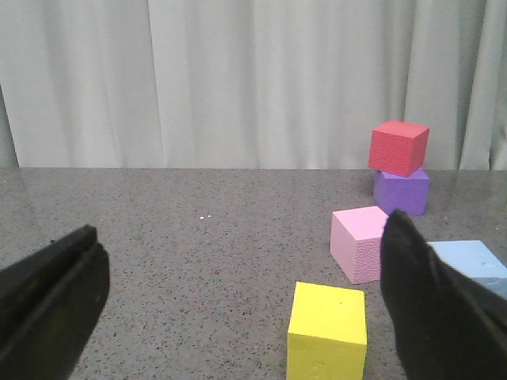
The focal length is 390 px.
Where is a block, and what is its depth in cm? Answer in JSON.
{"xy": [326, 334], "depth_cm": 29.9}
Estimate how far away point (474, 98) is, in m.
0.66
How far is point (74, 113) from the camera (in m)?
0.72
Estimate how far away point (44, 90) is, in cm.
70.9
